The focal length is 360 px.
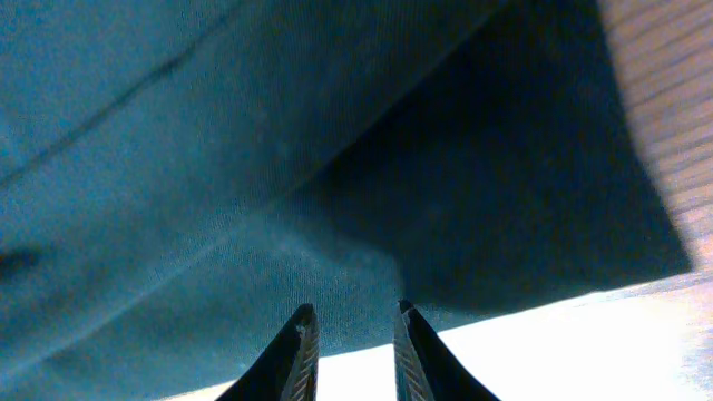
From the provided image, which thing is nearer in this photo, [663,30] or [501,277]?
[663,30]

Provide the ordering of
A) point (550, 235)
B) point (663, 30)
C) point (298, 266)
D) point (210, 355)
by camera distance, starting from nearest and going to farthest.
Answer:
point (663, 30) < point (550, 235) < point (298, 266) < point (210, 355)

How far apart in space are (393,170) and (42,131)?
0.143 meters

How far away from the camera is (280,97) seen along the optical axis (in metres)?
0.116

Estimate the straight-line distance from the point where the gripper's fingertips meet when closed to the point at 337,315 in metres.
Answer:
0.045

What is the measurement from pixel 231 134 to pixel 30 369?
0.196m

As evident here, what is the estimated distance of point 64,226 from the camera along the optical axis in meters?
0.160

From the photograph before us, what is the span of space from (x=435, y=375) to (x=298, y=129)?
0.084m

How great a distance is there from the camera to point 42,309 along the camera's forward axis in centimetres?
17.9

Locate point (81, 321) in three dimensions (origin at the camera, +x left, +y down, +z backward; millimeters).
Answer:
(133, 60, -175)

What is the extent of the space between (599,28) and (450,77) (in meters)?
0.037

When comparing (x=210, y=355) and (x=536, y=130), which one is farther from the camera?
(x=210, y=355)

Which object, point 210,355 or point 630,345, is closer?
point 630,345

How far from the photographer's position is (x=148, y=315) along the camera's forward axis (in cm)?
16.5

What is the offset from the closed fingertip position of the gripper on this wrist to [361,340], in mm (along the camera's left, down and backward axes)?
(-3, 19, -44)

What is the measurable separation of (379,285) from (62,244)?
146mm

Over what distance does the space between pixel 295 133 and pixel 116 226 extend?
0.311 ft

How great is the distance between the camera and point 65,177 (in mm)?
151

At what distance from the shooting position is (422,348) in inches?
2.78

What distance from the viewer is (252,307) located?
0.484 feet

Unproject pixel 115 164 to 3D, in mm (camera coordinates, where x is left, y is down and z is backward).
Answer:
(94, -14, -142)

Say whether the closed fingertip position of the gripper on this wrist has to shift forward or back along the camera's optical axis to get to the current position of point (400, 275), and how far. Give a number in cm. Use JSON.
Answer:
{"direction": "forward", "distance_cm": 3.1}

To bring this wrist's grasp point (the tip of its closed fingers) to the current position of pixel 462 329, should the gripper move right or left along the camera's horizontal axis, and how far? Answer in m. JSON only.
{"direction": "right", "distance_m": 0.039}

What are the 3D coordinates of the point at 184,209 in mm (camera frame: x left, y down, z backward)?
(66, 4, -141)

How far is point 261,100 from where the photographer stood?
0.118 metres

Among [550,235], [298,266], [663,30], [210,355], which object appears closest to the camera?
[663,30]

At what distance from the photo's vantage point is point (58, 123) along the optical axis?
14.2cm
